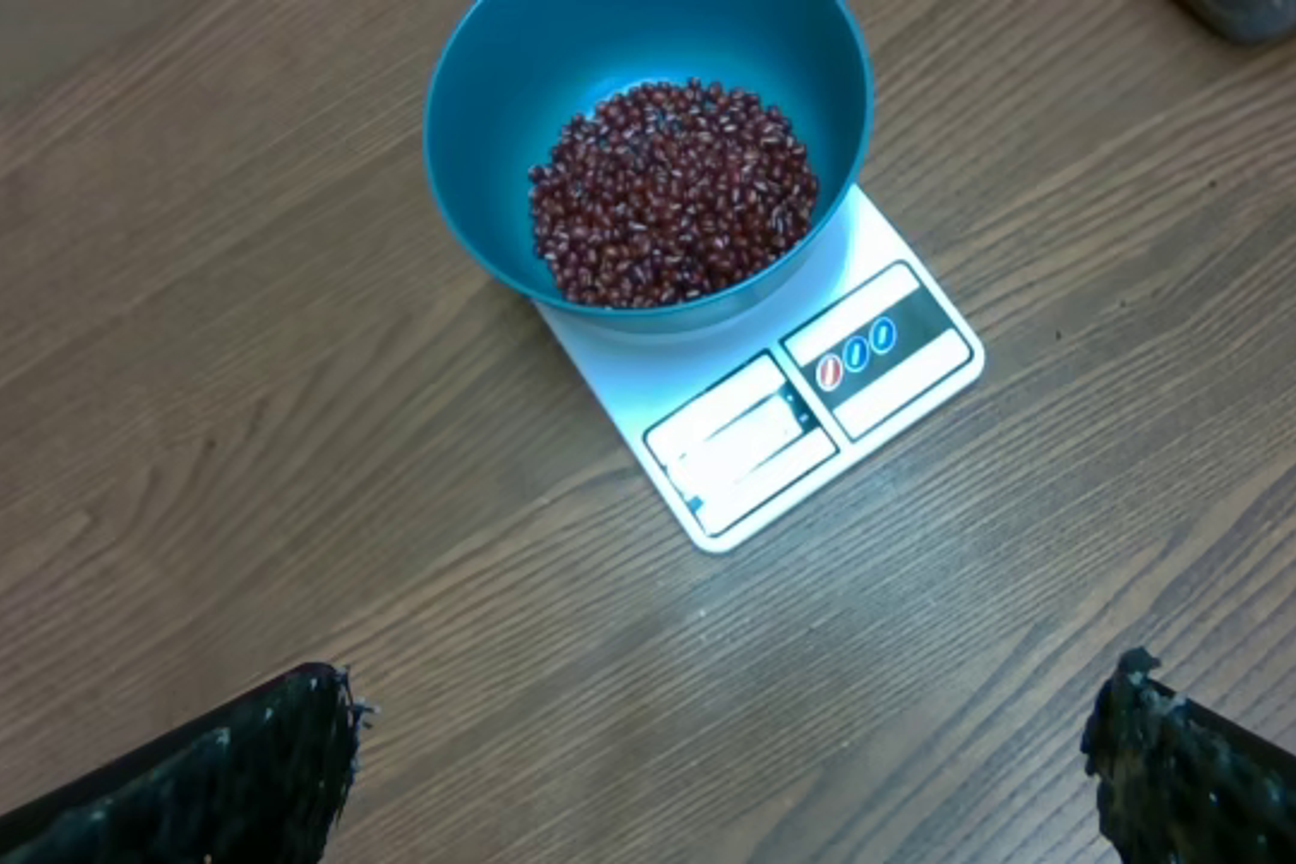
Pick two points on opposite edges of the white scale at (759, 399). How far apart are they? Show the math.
Real span ≈ 15.2 cm
Opposite edges: (625, 436), (906, 248)
Span in the image = √((906 − 625)² + (436 − 248)²) = 338 px
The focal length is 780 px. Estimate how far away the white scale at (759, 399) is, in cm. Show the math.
Depth = focal length × real span / span in the image = 780 × 15.2 / 338 = 35.1 cm
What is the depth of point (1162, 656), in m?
0.32
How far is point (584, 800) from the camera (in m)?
0.33
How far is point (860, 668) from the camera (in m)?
0.33
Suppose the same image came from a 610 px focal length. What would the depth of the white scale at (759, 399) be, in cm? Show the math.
Depth = focal length × real span / span in the image = 610 × 15.2 / 338 = 27.4 cm
